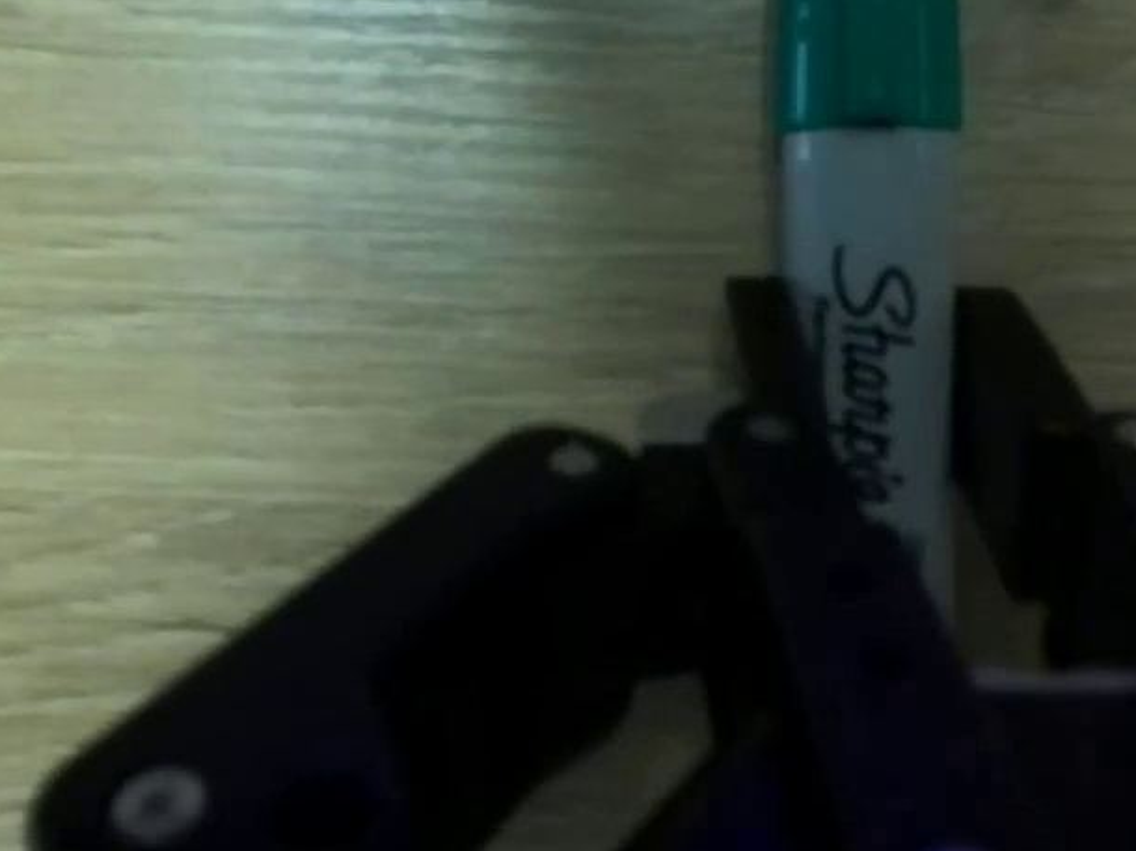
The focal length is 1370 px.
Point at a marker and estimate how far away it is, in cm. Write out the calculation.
Position in the image: (865, 92)
Edges: (783, 169), (952, 169)
Size in the image = 952 - 783 = 169 px
Physical size: about 2.0 cm
Distance = focal length * physical size / size in the image = 1370 * 2.0 / 169 = 16.2 cm
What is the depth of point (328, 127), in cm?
17.8
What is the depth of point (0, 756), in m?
0.173
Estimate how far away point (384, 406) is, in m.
0.177
